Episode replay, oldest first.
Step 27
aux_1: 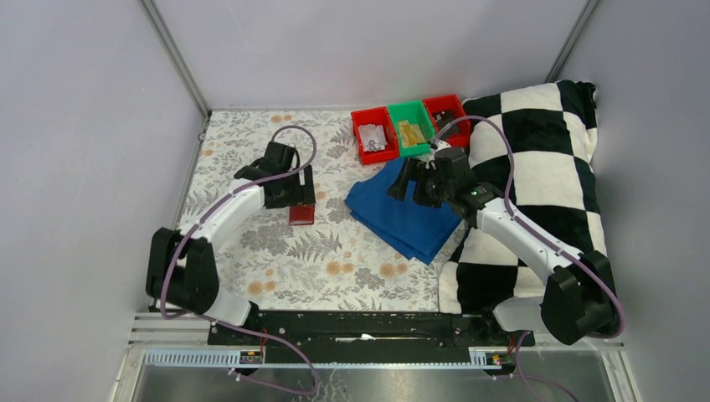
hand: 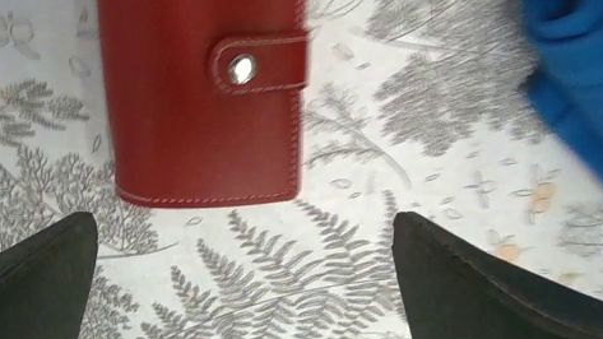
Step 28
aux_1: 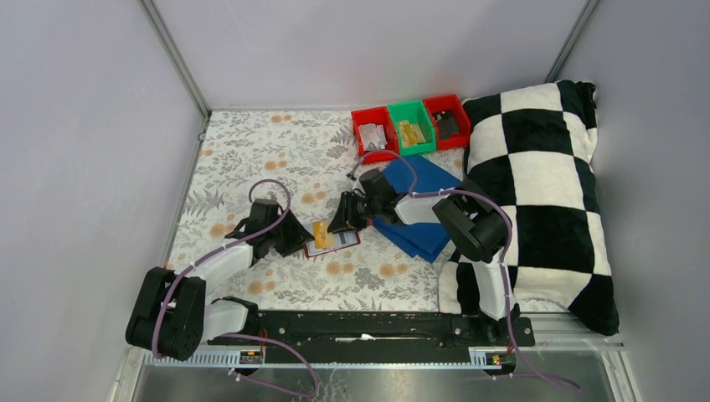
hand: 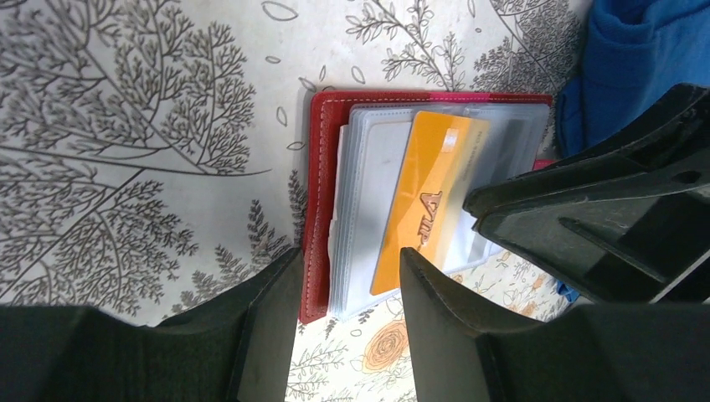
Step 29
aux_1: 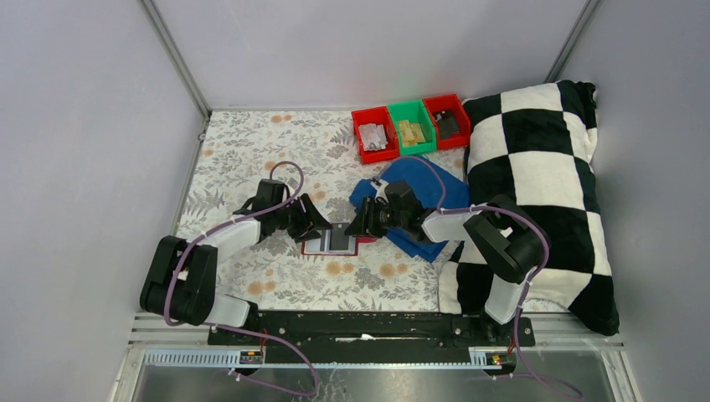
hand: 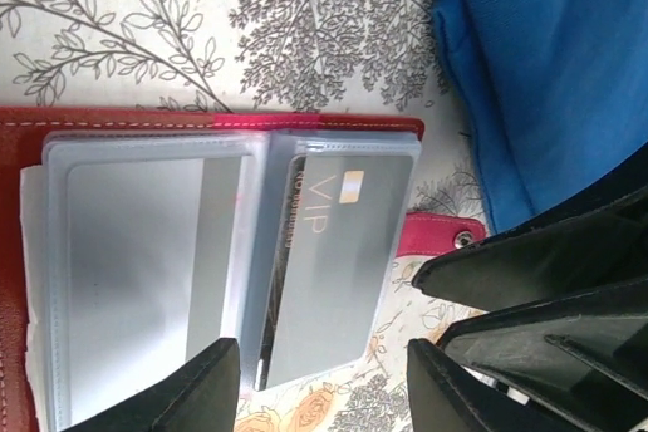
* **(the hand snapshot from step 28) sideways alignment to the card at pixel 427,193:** right 0.035 metres
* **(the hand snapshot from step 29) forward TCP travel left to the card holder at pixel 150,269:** 0.010 metres
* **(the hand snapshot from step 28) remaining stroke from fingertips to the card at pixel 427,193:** 0.031 metres
